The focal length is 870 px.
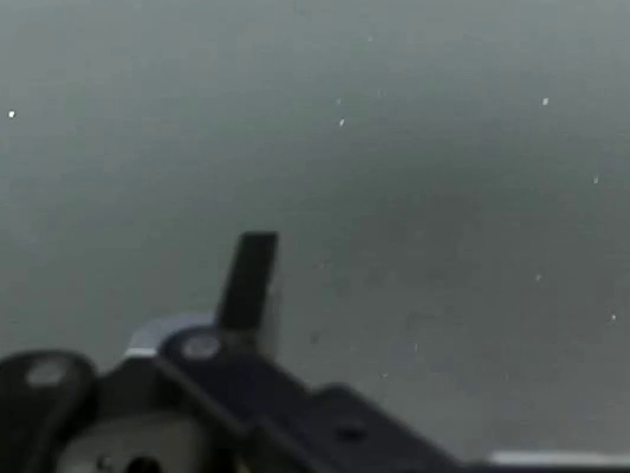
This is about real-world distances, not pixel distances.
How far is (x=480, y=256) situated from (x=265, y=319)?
16.90 inches

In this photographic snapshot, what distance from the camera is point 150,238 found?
560mm

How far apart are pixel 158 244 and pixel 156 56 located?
0.12m

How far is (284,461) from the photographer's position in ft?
0.31

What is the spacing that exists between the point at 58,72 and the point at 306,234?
180mm

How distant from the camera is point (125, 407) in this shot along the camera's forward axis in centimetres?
11.5

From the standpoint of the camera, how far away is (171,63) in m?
0.52

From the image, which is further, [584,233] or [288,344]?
[288,344]

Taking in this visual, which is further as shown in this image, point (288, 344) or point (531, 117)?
point (288, 344)

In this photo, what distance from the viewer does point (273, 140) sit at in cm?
53.0

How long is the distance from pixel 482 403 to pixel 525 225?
0.13 metres

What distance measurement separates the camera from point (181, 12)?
0.51m

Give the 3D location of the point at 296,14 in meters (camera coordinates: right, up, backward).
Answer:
(-0.011, 0.130, -0.501)

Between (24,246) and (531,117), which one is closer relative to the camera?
(531,117)

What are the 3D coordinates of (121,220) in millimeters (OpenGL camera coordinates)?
(-123, 11, -558)

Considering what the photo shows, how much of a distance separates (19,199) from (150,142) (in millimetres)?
94

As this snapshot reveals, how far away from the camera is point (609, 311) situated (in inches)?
21.74

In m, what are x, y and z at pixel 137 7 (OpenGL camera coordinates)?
(-0.104, 0.135, -0.507)

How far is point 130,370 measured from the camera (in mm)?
122

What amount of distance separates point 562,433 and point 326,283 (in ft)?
0.63

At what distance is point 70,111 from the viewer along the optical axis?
0.53 meters
